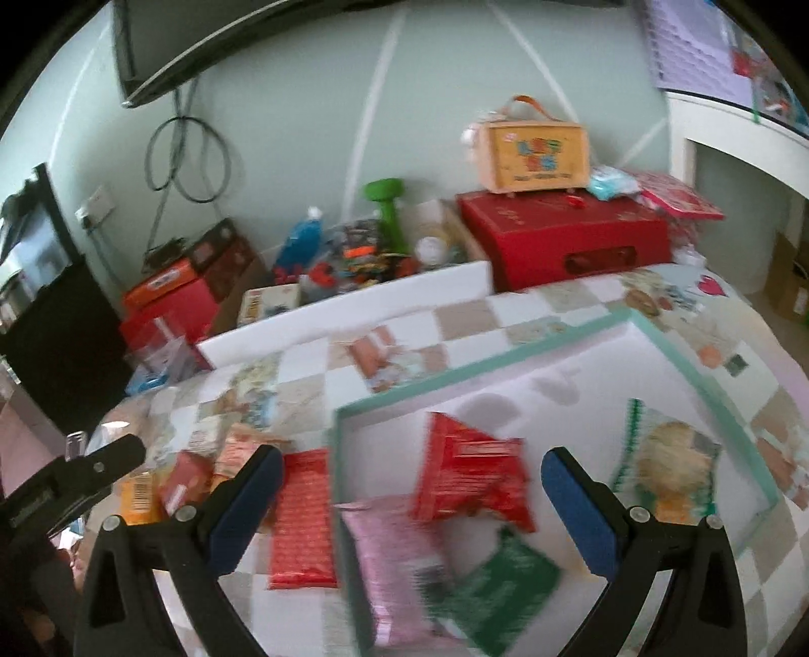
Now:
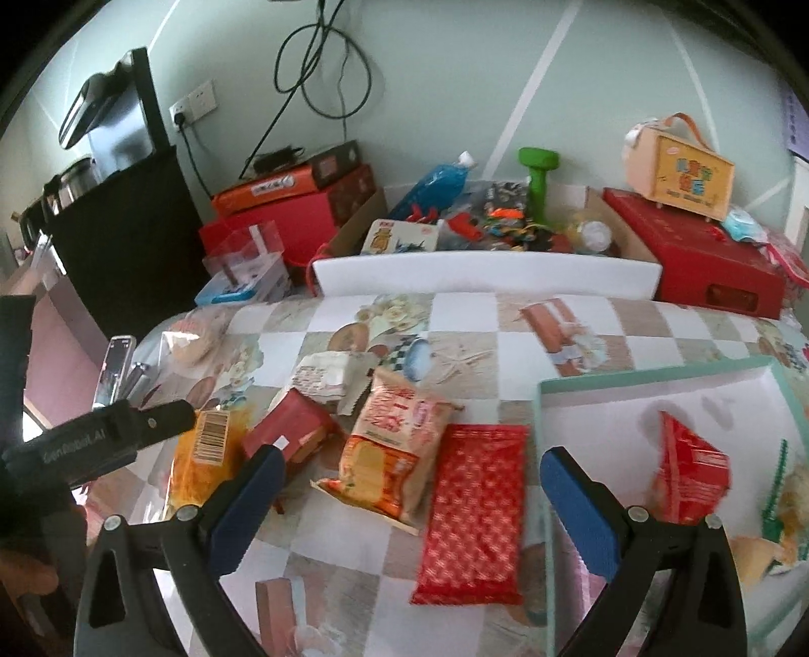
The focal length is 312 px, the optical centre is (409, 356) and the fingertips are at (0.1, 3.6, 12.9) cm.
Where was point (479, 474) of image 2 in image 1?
[301, 489]
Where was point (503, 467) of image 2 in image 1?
[318, 482]
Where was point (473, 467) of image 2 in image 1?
[298, 485]
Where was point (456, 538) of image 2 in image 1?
[289, 540]
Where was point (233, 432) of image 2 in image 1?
[155, 488]
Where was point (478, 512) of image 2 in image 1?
[301, 519]
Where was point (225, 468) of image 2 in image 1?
[152, 513]
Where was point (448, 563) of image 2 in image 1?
[285, 558]
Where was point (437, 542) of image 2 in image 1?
[278, 544]
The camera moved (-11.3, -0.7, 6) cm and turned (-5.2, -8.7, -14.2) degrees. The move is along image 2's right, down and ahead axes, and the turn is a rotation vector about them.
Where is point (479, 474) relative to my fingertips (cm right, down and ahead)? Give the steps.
Same point in image 1: (301, 489)
Lens distortion: too large to triangulate
Estimated depth ≈ 17.7 cm
Right of the camera ≈ 4.2 cm
Down from the camera ≈ 7.2 cm
Offset = (right, down, depth) - fingertips = (4.2, 7.2, 17.7) - (0.1, 3.6, 12.9) = (4.1, 3.6, 4.8) cm
If I closed now, would that point be between the fingertips? no
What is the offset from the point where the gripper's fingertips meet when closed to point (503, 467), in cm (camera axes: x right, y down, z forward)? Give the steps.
Same point in image 1: (318, 482)
Lens distortion: too large to triangulate
Estimated depth ≈ 17.7 cm
Right of the camera ≈ 5.8 cm
Down from the camera ≈ 6.8 cm
Offset = (right, down, depth) - fingertips = (5.8, 6.8, 17.7) - (0.1, 3.6, 12.9) = (5.7, 3.2, 4.8) cm
If I closed now, would that point be between the fingertips? no
